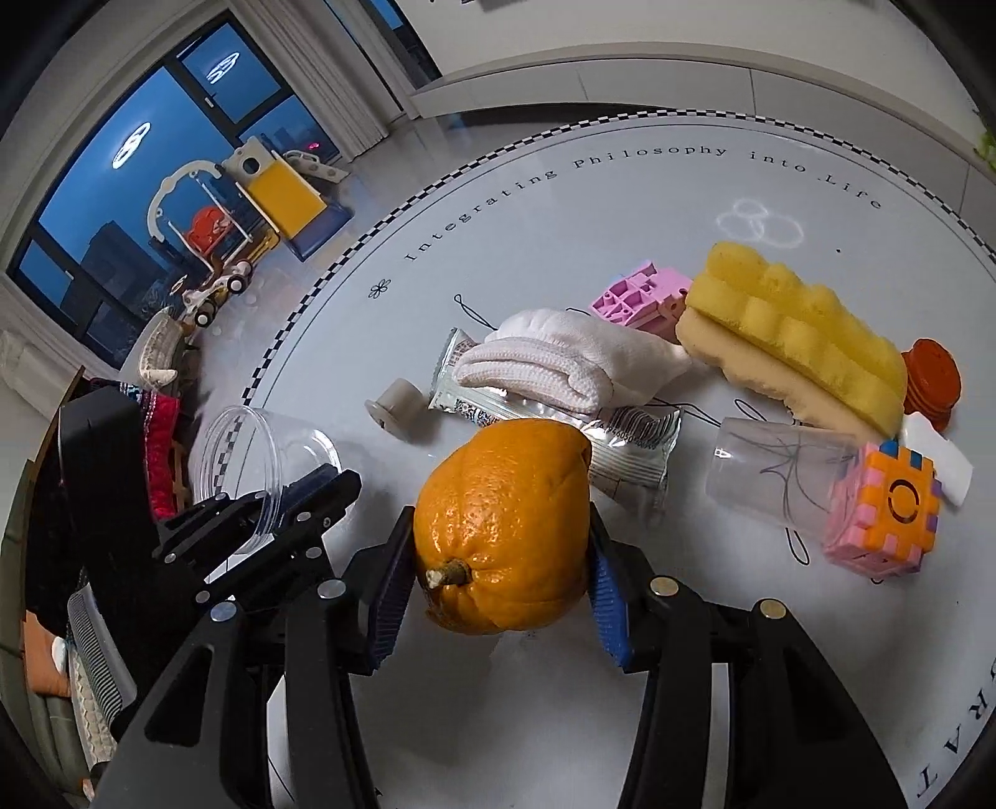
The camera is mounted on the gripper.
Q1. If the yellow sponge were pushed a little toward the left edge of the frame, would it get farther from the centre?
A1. no

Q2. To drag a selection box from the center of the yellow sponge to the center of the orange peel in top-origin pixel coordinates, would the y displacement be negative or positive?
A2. positive

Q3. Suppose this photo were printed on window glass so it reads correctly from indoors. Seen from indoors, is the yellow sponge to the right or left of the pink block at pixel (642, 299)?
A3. right

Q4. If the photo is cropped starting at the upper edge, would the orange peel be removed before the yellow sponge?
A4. no

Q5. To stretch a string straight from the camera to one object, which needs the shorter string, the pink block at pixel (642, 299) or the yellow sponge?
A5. the yellow sponge

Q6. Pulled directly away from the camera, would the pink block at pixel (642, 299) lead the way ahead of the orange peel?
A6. yes

